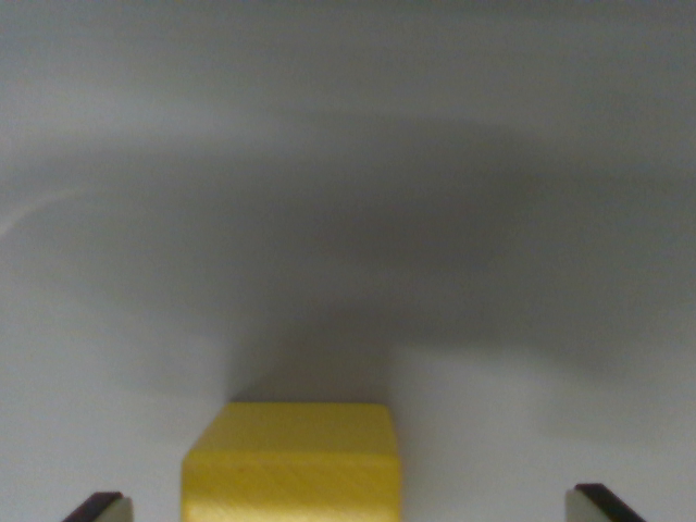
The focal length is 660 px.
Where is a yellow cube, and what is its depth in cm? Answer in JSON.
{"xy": [272, 461], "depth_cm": 13.5}
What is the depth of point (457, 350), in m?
0.18
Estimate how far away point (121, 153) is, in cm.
17.6
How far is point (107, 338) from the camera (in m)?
0.18
